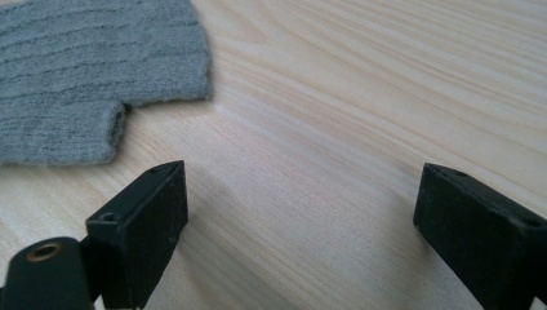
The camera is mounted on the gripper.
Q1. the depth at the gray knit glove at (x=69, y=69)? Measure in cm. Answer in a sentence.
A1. The gray knit glove at (x=69, y=69) sits 12.2 centimetres from the camera.

